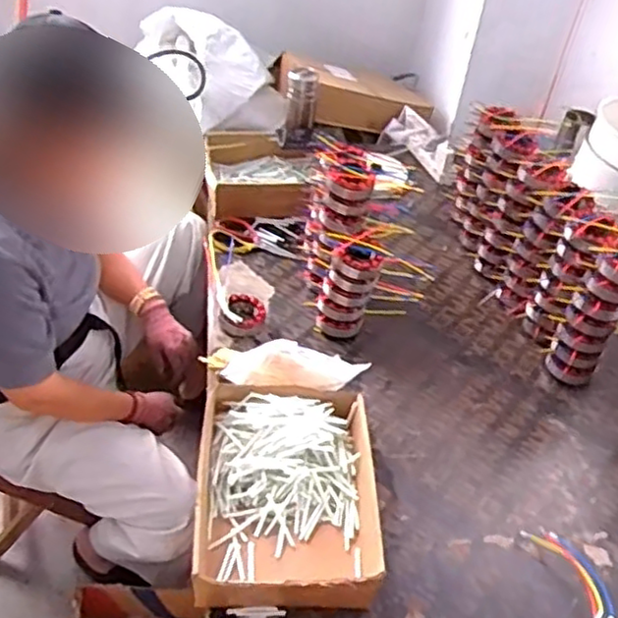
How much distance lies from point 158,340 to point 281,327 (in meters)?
0.242

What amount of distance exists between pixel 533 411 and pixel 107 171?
0.851m

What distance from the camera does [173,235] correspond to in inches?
54.77

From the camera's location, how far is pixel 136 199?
1275 mm

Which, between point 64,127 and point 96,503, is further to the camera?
point 96,503

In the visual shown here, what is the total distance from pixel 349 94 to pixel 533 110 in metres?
0.524

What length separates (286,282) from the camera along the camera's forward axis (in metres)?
1.350

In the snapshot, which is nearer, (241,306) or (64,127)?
(64,127)

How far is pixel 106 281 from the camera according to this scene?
1.234m

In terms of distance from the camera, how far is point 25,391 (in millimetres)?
1093

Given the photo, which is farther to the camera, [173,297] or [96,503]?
[173,297]

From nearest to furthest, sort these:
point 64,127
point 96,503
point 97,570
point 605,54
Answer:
point 64,127 → point 96,503 → point 97,570 → point 605,54

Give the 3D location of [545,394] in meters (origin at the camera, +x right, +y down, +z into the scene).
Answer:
(0.427, 0.155, 1.225)

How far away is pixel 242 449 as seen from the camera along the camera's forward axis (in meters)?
1.003

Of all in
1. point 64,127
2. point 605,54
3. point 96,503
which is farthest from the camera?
point 605,54

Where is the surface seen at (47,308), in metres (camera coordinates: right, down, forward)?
(-0.403, -0.001, 1.048)

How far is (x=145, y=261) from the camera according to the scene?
53.81 inches

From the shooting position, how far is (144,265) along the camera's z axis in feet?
4.494

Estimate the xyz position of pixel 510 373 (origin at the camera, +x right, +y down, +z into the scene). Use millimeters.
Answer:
(375, 121, 1264)

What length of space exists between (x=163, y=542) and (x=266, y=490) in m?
0.290

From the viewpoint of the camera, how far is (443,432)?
1140mm

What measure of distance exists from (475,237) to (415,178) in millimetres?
263

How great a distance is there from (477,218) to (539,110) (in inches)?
21.15
